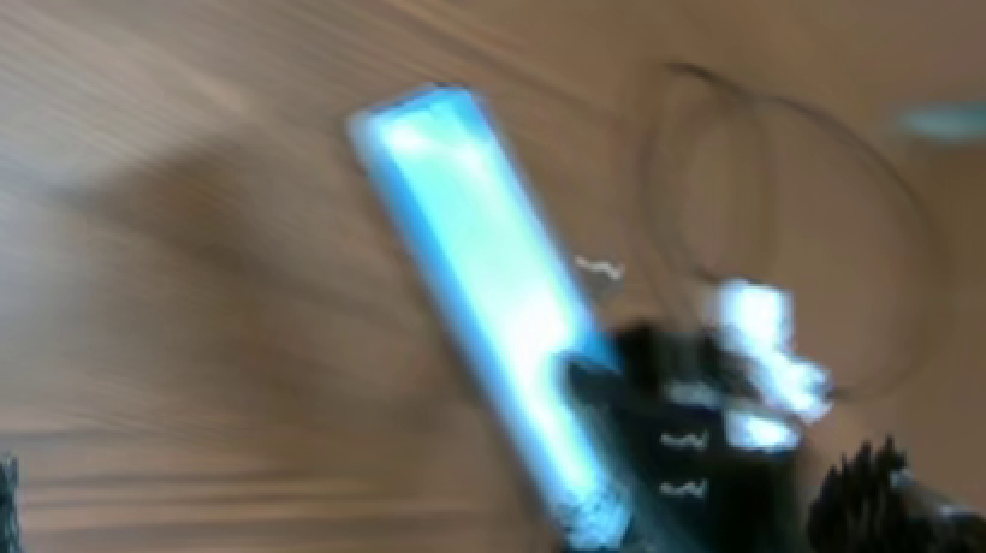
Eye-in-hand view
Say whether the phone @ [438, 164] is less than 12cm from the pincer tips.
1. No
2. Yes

1

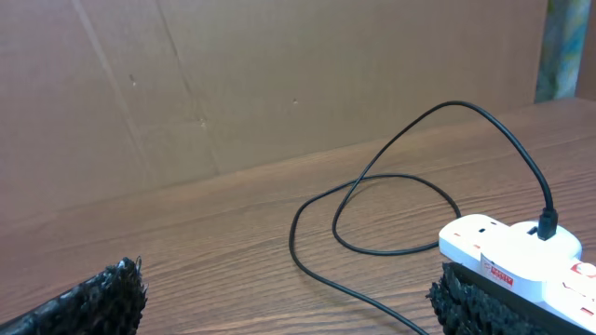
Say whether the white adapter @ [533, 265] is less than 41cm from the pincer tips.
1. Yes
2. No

1

